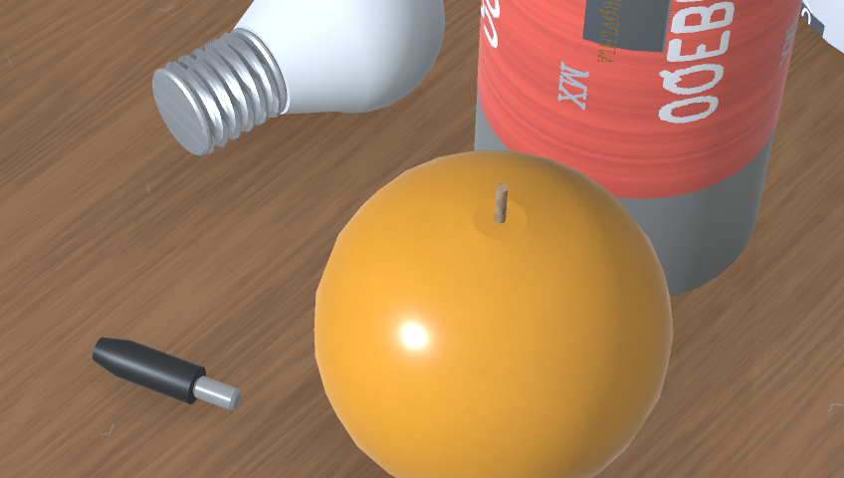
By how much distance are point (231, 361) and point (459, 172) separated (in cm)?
9.1

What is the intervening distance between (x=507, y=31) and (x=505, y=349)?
0.09 metres

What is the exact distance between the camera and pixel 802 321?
538 millimetres

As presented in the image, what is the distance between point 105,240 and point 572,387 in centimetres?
15.4

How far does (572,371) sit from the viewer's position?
17.73 inches

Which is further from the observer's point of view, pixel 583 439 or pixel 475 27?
pixel 475 27

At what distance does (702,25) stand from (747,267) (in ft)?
0.33

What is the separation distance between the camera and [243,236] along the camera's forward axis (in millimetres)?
553

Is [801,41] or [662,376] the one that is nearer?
[662,376]

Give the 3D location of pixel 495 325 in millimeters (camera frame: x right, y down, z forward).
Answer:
(15, 18, 447)

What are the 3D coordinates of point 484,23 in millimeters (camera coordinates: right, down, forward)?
(15, -52, 509)

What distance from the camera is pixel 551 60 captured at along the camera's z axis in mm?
485

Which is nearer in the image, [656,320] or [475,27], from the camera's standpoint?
[656,320]

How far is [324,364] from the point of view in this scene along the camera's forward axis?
47.3 cm

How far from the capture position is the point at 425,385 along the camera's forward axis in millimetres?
451

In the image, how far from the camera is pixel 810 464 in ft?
1.67

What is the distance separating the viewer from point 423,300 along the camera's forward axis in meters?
0.45
